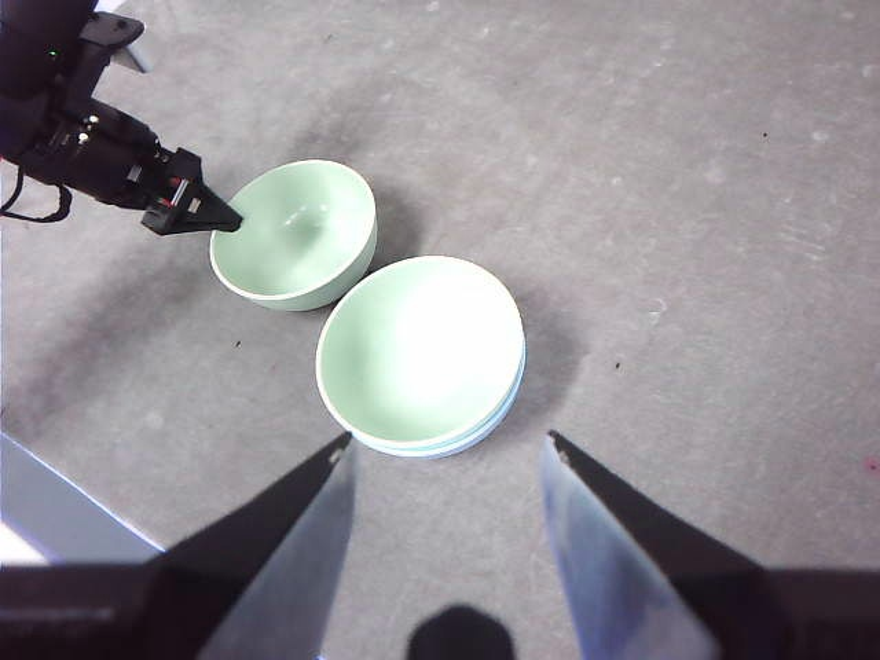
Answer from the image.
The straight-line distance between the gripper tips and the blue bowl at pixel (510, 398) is 252 millimetres.
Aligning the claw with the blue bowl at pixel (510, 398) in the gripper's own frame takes 38 millimetres to the right and 106 millimetres down.
